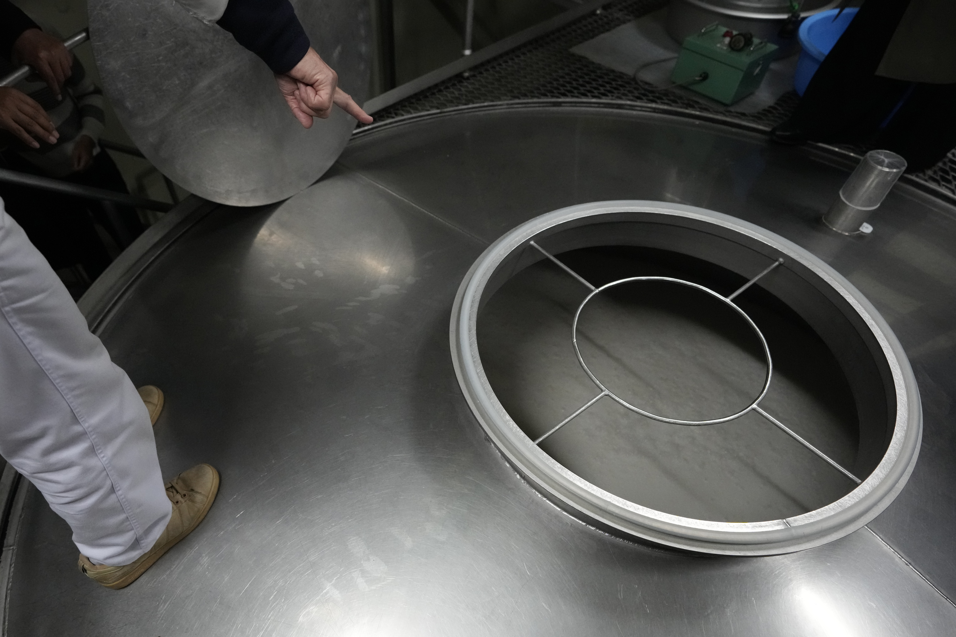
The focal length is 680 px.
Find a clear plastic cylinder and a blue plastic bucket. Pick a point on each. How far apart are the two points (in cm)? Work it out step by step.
Clear plastic cylinder: pixel (864, 190), depth ≈ 146.2 cm
Blue plastic bucket: pixel (818, 42), depth ≈ 179.7 cm
Offset across the image ≈ 46.2 cm
Depth offset = 179.7 − 146.2 = 33.5 cm
Straight-line distance = √(offset across the image² + depth offset²) = √(46.2² + 33.5²) = 57.1 cm
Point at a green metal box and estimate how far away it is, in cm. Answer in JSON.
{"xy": [722, 65], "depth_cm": 183.1}
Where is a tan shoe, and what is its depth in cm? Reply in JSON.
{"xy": [179, 525], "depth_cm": 104.0}
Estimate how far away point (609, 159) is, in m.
1.662
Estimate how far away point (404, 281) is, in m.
1.362
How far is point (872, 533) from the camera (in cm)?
110.7
